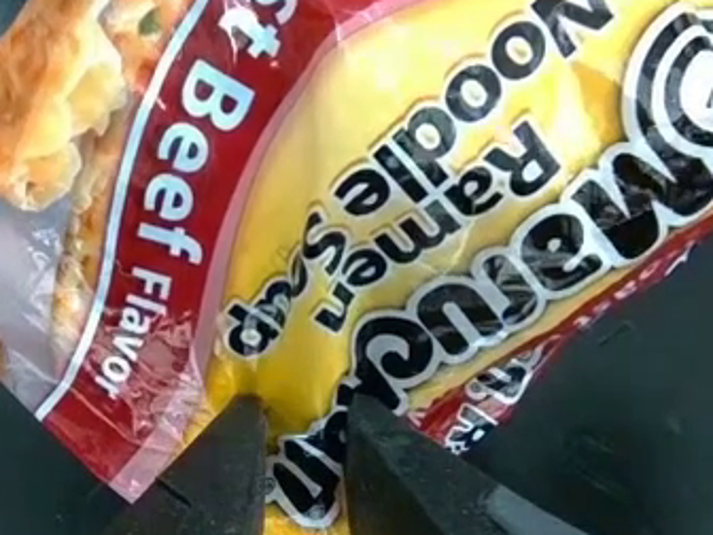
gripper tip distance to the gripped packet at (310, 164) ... 4.4 centimetres
